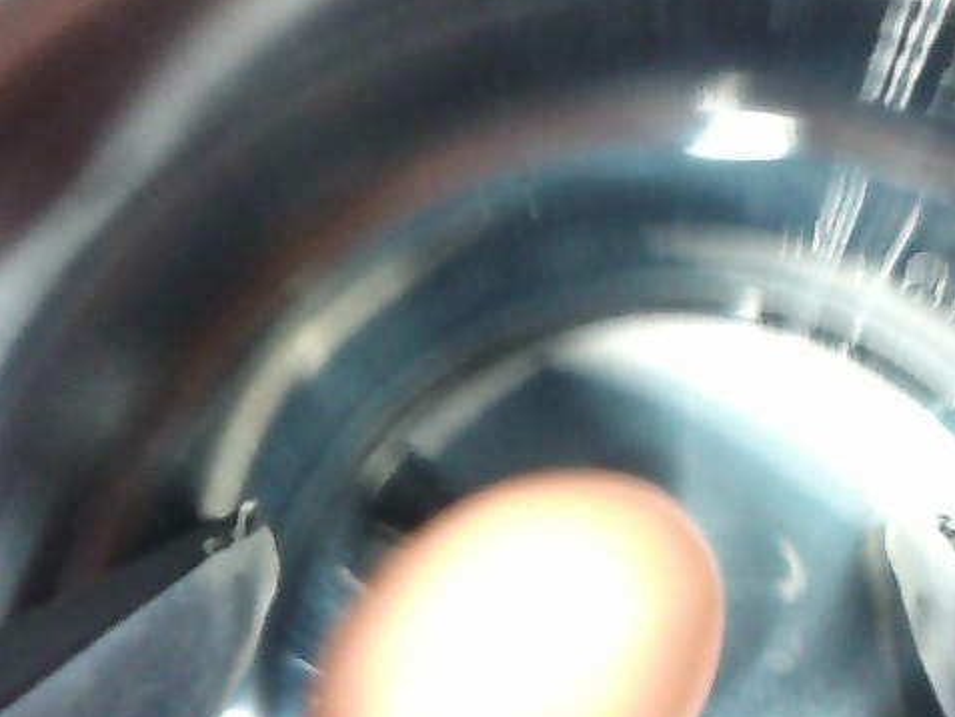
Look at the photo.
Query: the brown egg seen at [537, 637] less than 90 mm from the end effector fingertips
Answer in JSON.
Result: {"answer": true}
